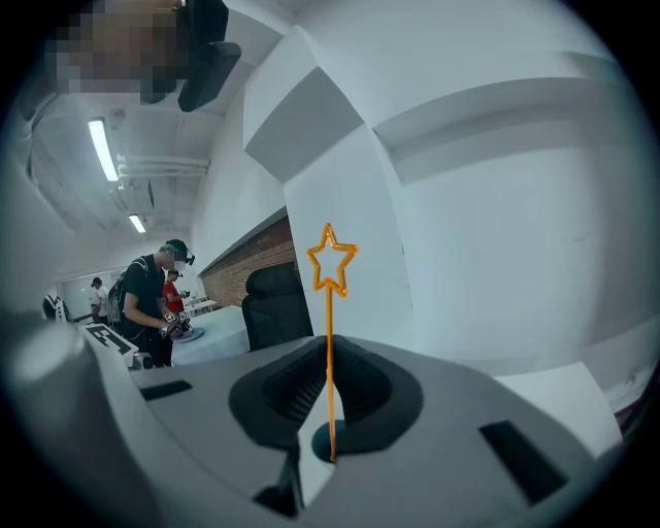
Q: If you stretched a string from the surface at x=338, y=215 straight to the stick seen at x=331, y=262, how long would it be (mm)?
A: 152 millimeters
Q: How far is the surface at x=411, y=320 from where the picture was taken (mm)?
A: 354 millimeters
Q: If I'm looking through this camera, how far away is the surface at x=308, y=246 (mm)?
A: 562 millimeters
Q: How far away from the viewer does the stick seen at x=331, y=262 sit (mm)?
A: 501 millimeters
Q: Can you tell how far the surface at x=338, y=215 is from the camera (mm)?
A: 456 millimeters
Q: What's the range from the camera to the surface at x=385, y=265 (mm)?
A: 385 millimeters
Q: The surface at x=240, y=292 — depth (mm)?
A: 1696 millimeters
